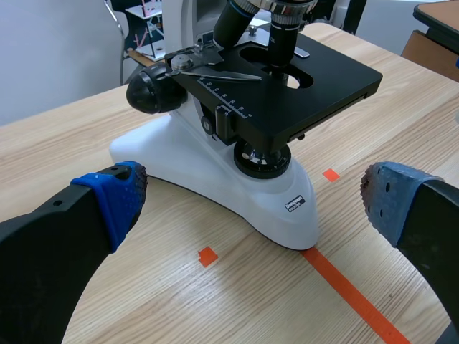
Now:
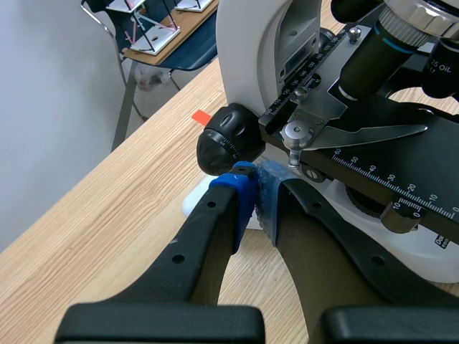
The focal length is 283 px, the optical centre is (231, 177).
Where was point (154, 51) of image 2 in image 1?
[154, 58]
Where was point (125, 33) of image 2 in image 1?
[135, 36]
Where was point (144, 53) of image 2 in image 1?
[145, 57]
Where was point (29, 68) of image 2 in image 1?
[36, 33]
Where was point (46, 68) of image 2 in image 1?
[52, 40]
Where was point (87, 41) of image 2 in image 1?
[100, 33]
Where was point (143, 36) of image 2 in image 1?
[150, 44]
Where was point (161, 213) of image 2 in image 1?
[94, 154]
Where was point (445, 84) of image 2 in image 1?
[275, 57]
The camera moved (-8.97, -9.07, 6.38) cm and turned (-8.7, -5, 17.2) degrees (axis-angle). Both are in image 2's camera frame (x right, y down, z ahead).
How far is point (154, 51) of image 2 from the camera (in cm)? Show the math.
Match in image 1: (154, 58)
Lens distortion: small
With the camera's turn undone = (154, 58) rotated by (8.7, 5, -17.2) degrees = (136, 35)
Disparity in x = 136 - 154 = -18 px
Pixels from centre = 136 - 231 = -95 px
Depth = (focal length * move right - pixels from centre * move ahead) / disparity = (283 * (-8.97) - (-95) * 6.38) / (-18) = (-2538.51 - (-606.1)) / (-18) = -1932.41 / (-18) = 107.4 cm
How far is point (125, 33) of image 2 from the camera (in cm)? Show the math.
Match in image 1: (135, 36)
Lens distortion: small
With the camera's turn undone = (135, 36) rotated by (8.7, 5, -17.2) degrees = (109, 18)
Disparity in x = 109 - 125 = -16 px
Pixels from centre = 109 - 231 = -122 px
Depth = (focal length * move right - pixels from centre * move ahead) / disparity = (283 * (-8.97) - (-122) * 6.38) / (-16) = (-2538.51 - (-778.36)) / (-16) = -1760.15 / (-16) = 110.0 cm
